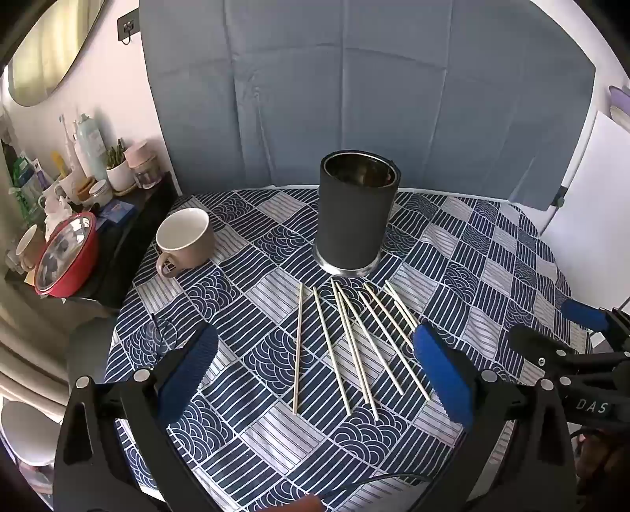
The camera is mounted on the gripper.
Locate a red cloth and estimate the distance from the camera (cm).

There isn't a red cloth in this view.

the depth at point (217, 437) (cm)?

About 19.3 cm.

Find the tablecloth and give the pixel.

(491, 252)

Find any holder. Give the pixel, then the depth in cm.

(356, 217), 26.2 cm

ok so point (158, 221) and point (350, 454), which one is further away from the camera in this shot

point (158, 221)

